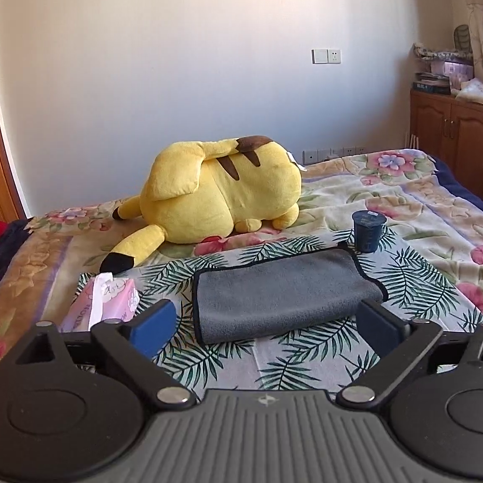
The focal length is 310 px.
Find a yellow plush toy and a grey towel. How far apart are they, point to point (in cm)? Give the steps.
Yellow plush toy: pixel (201, 191), depth ≈ 67.0 cm
Grey towel: pixel (278, 295), depth ≈ 49.2 cm
Offset across the image ≈ 24.9 cm
Depth offset = 67.0 − 49.2 = 17.8 cm
Distance = √(offset across the image² + depth offset²) = √(24.9² + 17.8²) = 30.6 cm
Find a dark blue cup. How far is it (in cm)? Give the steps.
Location: (369, 225)
Opposite edges: (369, 211), (369, 252)
Apparent span = 252 − 211 = 41 px
Physical span ≈ 8.1 cm
Distance = focal length × physical span / apparent span = 310 × 8.1 / 41 = 61.2 cm
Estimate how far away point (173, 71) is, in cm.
142.5
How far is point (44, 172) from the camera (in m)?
1.48
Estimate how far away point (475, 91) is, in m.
1.25
